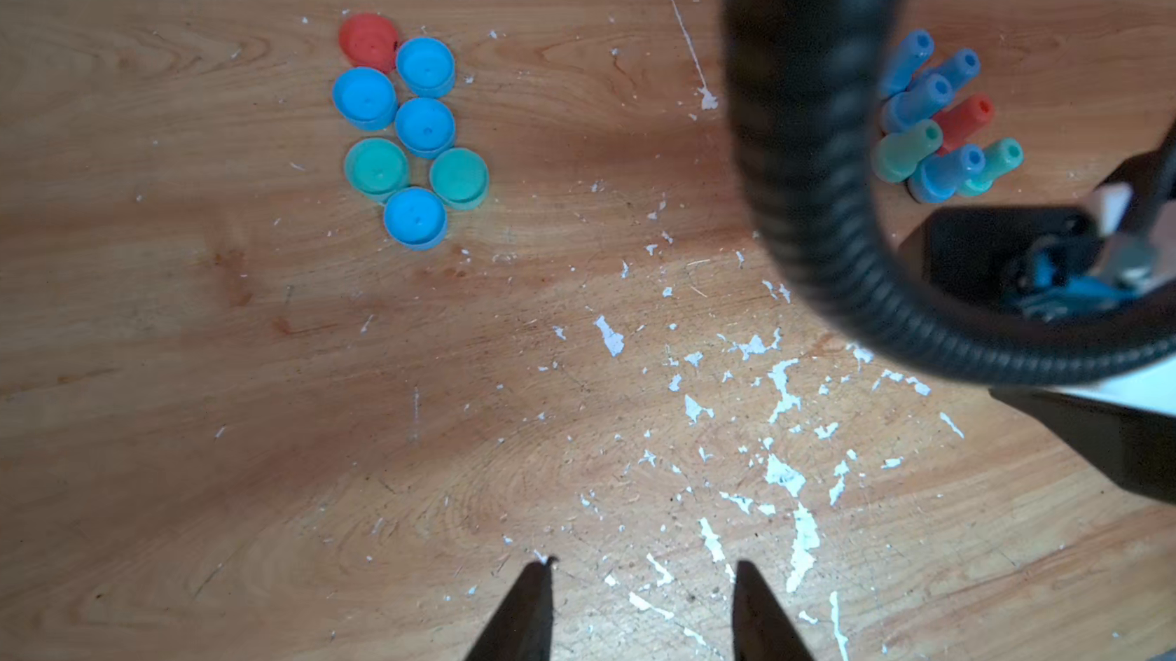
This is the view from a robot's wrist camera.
**I'm wondering whether the loose cap seen at (425, 127) is less wide than 0.052 metres.**
yes

